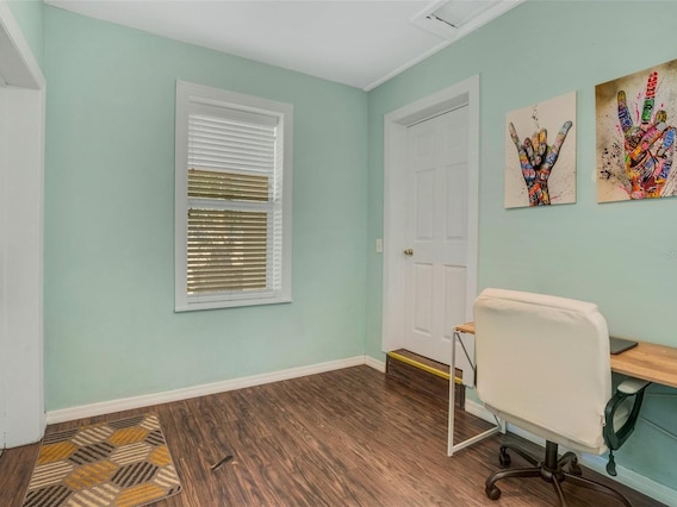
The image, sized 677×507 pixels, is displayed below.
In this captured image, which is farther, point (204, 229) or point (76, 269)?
point (204, 229)

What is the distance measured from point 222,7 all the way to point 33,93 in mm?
1215

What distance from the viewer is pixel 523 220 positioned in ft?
7.50

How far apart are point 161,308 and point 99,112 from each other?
1.39 m

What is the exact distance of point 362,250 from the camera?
360 centimetres

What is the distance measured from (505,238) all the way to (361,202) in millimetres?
1498

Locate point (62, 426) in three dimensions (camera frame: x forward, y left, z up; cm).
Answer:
(227, 174, -109)

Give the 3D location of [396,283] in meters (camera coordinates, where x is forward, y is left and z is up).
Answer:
(3.39, -0.52, -0.28)

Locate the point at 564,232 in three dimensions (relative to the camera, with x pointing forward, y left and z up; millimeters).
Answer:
(2098, -1256, 117)

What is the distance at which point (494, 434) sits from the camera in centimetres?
232

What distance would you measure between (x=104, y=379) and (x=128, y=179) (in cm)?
137

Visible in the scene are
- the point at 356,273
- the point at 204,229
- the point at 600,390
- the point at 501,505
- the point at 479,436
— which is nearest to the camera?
the point at 600,390

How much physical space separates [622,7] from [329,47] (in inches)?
69.8

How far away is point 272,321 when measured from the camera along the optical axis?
123 inches

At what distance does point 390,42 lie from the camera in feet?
9.01

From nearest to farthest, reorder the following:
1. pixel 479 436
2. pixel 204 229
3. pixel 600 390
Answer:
pixel 600 390 → pixel 479 436 → pixel 204 229

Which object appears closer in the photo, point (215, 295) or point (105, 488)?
point (105, 488)

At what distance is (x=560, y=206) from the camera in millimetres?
2107

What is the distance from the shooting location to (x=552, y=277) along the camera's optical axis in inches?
84.9

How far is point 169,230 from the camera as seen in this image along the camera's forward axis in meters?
2.65

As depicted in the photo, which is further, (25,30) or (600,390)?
(25,30)

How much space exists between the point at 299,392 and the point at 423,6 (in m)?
2.82

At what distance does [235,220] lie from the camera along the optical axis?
297cm
